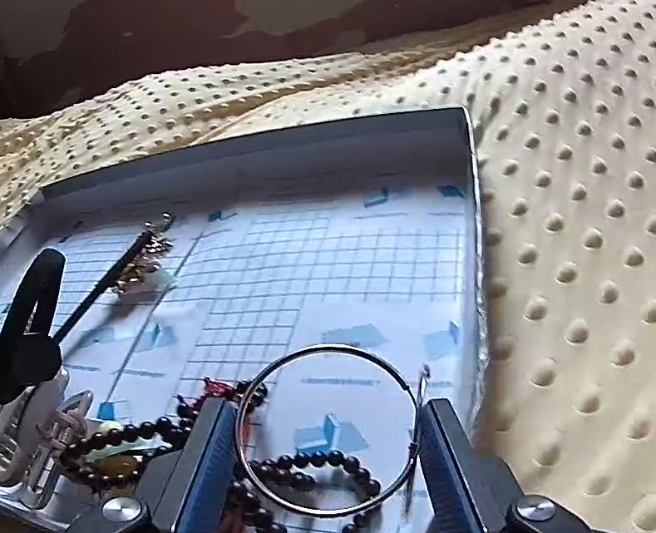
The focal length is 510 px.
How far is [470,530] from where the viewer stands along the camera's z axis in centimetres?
7.3

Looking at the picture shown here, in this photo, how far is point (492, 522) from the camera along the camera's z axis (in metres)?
0.073

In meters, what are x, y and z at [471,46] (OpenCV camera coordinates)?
(0.208, -0.322, 0.678)

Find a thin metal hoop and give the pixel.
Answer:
(251, 395)

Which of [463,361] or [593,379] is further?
[463,361]

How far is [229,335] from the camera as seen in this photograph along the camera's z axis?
9.06 inches

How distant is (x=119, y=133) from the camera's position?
502mm

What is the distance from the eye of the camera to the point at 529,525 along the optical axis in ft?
0.232

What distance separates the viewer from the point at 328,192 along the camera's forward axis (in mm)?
299

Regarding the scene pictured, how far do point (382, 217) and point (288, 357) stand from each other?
0.098 meters

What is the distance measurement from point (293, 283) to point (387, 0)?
880mm

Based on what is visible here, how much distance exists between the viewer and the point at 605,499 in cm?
12.0

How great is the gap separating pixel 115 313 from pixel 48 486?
0.117 metres

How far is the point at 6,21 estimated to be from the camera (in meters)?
1.201

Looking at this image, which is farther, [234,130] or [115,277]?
[234,130]

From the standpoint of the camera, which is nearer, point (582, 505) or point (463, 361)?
point (582, 505)

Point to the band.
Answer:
(109, 278)

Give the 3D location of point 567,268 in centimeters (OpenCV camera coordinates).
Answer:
(10.0, 0.1, 19.9)

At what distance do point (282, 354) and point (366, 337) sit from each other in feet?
0.118
